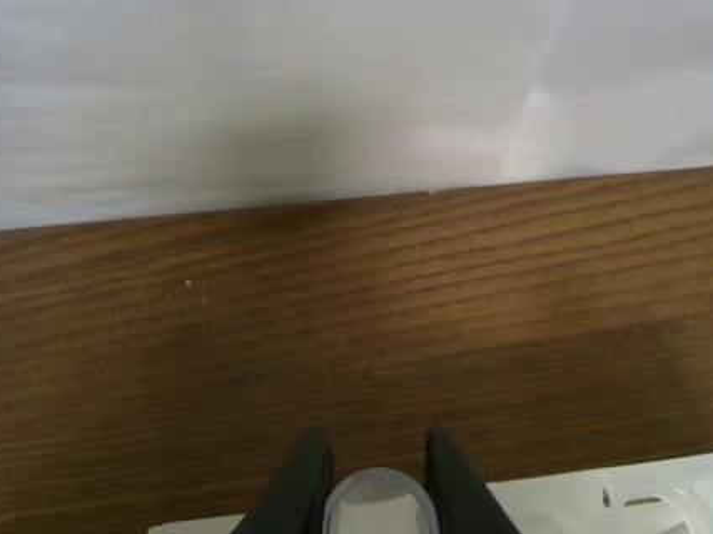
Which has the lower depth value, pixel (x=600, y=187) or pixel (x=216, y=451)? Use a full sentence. Of pixel (x=216, y=451) and pixel (x=600, y=187), the one nearer the lens is pixel (x=216, y=451).
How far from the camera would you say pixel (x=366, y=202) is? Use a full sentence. The image puts pixel (x=366, y=202) at a depth of 263mm.
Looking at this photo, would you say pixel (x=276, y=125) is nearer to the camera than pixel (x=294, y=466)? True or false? False
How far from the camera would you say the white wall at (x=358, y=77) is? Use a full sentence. The depth of the white wall at (x=358, y=77) is 204mm.
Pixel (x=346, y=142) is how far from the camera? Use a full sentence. Along the camera's viewing axis, pixel (x=346, y=142) is 233mm out.
